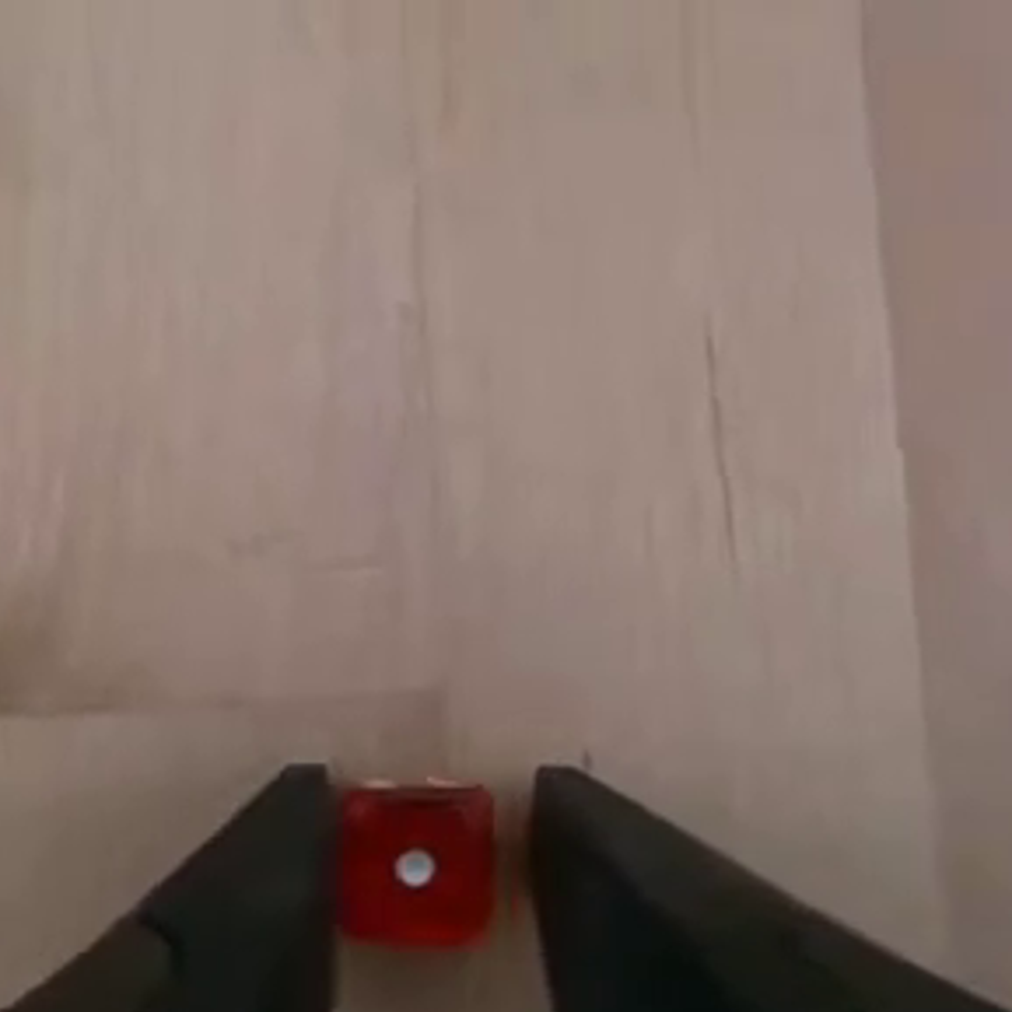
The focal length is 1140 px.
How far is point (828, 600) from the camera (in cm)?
10.8
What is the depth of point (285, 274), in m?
0.112
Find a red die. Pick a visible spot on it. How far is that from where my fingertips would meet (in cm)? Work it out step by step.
Where the fingertips would meet: pixel (449, 816), depth ≈ 10.9 cm
Red die: pixel (418, 852), depth ≈ 10.1 cm
Forward = object depth - fingertip depth = 10.1 - 10.9 = -0.8 cm
Right of the fingertips ≈ -0.3 cm
Down from the fingertips ≈ 0.2 cm
Total distance = sqrt(forward^2 + right^2 + down^2) = sqrt((-0.8)^2 + (-0.3)^2 + 0.2^2) = 0.9 cm
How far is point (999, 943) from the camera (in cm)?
10.4
